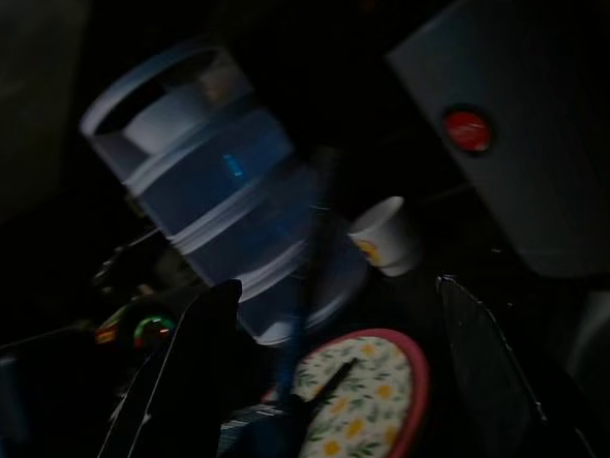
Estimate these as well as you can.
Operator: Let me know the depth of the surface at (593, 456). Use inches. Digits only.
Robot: 2.4
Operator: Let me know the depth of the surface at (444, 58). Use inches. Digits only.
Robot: 11.8
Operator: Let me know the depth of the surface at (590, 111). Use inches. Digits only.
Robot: 11.4
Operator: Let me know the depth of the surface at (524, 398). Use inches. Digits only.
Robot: 2.7
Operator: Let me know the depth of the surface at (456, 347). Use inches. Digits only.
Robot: 3.8
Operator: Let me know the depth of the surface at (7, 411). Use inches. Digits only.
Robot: 6.3
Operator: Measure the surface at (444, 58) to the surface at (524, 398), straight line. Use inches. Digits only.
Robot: 11.1
